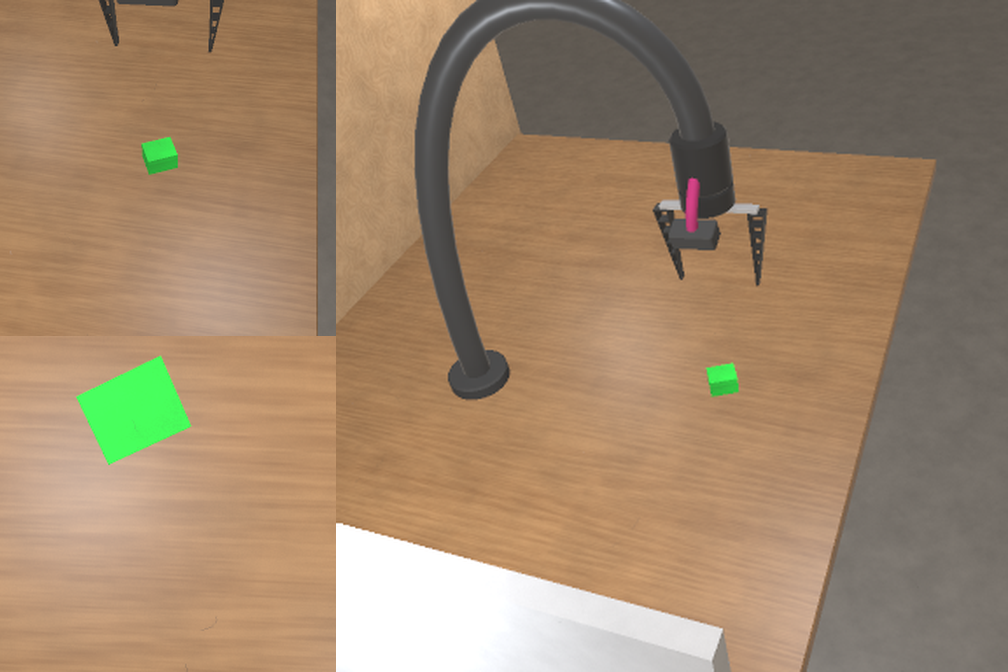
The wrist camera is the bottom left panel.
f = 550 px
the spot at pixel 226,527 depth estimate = 10.8 inches
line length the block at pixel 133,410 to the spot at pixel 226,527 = 3.1 inches
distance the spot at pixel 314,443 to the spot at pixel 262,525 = 1.8 inches
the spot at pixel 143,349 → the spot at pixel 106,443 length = 2.0 inches
